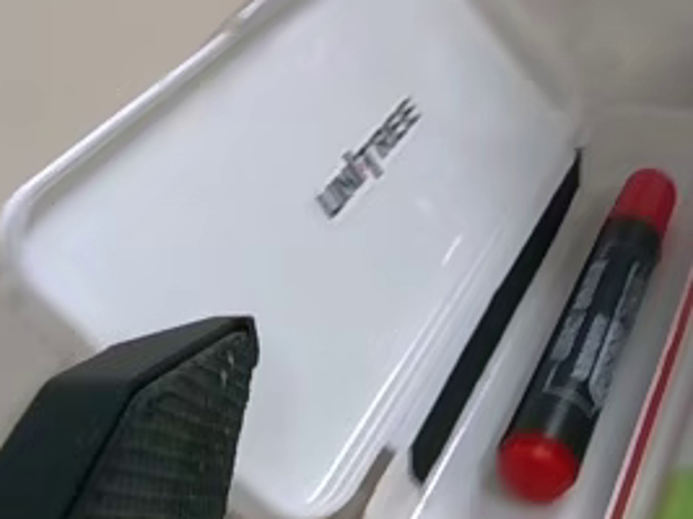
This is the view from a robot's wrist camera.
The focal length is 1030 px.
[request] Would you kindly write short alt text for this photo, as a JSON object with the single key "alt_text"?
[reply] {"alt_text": "Close-up from a gripper's camera, showing a black ridged finger near a white container and a marker."}
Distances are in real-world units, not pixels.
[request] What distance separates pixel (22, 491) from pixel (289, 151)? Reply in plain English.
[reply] Estimated: 17.2 cm.
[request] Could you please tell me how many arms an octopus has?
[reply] An octopus has eight arms.
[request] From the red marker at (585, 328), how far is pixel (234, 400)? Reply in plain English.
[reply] Estimated: 15.6 cm.
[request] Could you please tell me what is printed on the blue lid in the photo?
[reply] The lid-like panel is actually white, and the word printed on it appears to be "UNITREE".
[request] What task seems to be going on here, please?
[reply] The gripper seems to be working around a white container, perhaps to pick up or put away something in it, though the exact task isn't clear.
